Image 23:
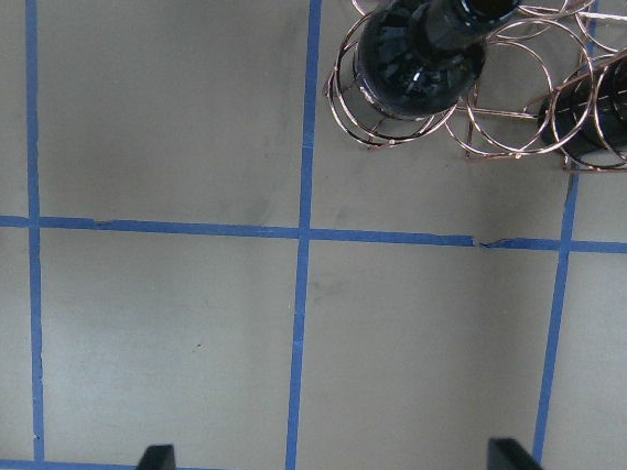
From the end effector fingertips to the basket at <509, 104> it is 38.9 centimetres.
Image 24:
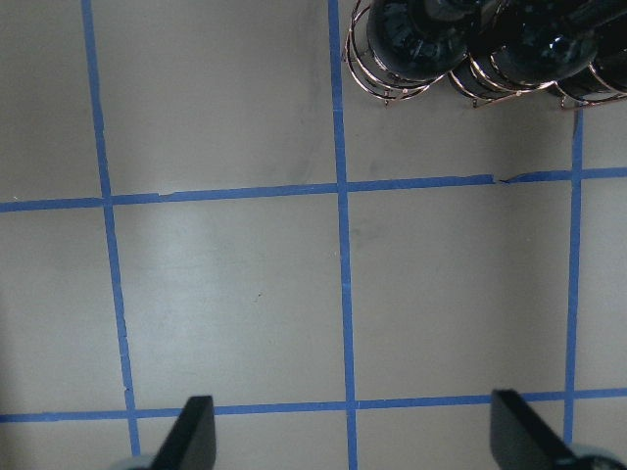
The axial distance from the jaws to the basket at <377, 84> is 30.4 centimetres.
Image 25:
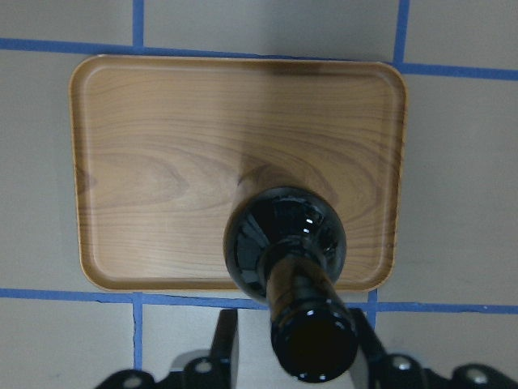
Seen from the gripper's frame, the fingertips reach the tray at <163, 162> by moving 10.6 centimetres to the left, 6.8 centimetres up and 20.6 centimetres forward.
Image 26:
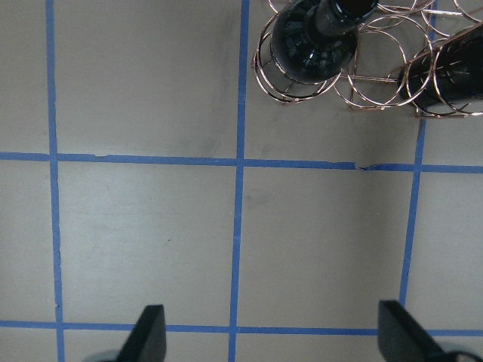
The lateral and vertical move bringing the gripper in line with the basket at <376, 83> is 16.0 centimetres to the right and 15.7 centimetres up.
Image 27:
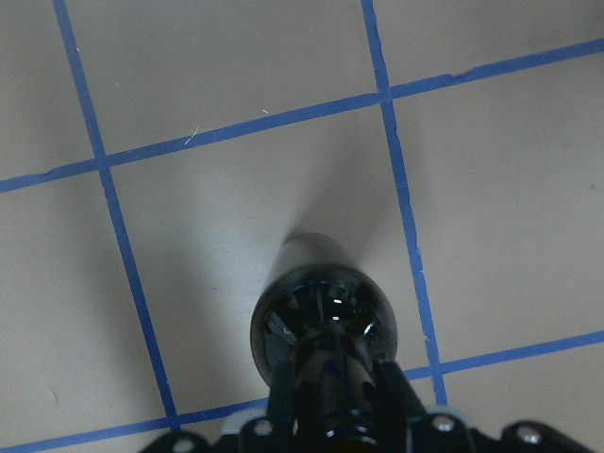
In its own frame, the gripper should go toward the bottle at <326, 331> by 0.2 centimetres to the left and 0.8 centimetres up.
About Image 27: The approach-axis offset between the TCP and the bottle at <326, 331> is 3.7 centimetres.
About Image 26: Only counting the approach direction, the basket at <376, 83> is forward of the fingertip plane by 30.4 centimetres.
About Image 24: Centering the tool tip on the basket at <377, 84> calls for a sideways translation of 4.8 centimetres to the right.
